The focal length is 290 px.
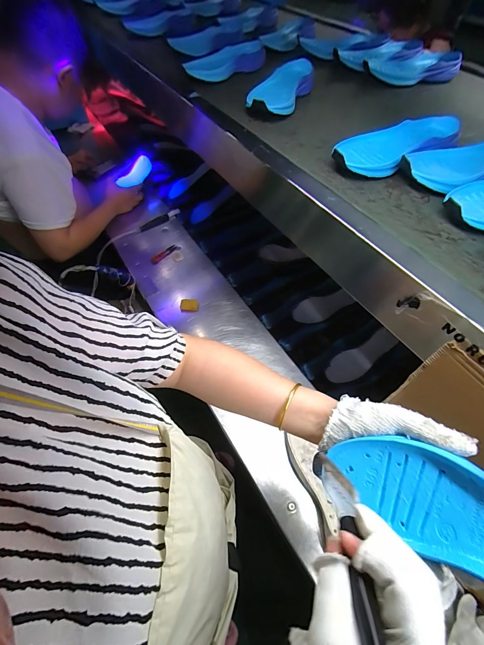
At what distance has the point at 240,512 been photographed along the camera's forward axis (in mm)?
1271

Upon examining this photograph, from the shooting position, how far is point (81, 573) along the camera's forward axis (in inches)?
5.98

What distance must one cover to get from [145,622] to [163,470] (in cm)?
8.8

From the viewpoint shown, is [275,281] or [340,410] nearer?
[340,410]

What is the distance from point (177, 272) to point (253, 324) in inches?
12.66

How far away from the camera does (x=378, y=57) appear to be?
2.580 ft

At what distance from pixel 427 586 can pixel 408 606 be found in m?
0.030

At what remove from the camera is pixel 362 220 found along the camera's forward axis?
1.310 feet

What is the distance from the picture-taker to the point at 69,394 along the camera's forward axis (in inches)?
8.01

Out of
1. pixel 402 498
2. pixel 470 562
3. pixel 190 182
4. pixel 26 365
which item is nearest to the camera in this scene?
pixel 26 365

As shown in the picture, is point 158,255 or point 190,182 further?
point 190,182

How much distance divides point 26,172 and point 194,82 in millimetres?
508

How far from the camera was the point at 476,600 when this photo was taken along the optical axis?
48.2 cm

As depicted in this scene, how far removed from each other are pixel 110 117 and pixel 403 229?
1993 mm

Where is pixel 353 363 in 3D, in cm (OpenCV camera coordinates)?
(30.0, 11.0, 77.5)

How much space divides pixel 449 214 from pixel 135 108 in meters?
1.806

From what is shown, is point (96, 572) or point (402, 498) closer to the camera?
point (96, 572)

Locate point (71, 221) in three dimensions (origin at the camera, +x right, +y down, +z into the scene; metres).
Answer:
(-0.523, -0.310, 0.887)

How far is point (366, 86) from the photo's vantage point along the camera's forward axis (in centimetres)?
71.7

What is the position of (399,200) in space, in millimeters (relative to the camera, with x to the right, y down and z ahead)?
(239, -185, 438)

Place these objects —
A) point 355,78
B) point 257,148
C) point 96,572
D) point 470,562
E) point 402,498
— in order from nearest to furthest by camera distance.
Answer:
point 96,572 < point 470,562 < point 402,498 < point 257,148 < point 355,78

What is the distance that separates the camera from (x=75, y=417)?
203 mm

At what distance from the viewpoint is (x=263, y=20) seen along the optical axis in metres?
1.033
